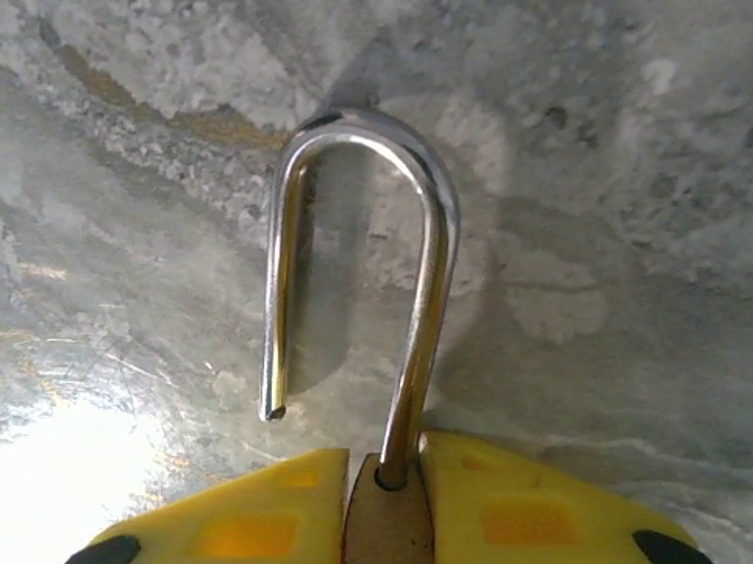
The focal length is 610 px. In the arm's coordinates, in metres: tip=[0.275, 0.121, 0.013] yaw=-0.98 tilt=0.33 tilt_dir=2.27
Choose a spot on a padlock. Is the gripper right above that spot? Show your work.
Padlock: pixel (386, 549)
Spot straight below the gripper: (387, 467)
Offset right in the picture ≈ 0.005 m
Offset up in the picture ≈ 0.005 m (measured parallel to the ground, though from here the point appears below the landing spot)
Picture right, in the arm's axes = (cos(yaw), sin(yaw)) = (cos(-0.98), sin(-0.98)) = (0.557, -0.830)
Picture up, in the arm's axes = (-sin(yaw), cos(yaw)) = (0.830, 0.557)
Move = offset right × picture right + offset up × picture up = 0.005 × (0.557, -0.830) + 0.005 × (0.830, 0.557) = (0.007, -0.001) m
Goal = tip + move = (0.275, 0.121) + (0.007, -0.001) = (0.282, 0.120) m
Distance to move = √(0.007² + (-0.001)²) = 0.007 m
Lined up (within 0.02 m)? 0.007 < 0.02, so yes
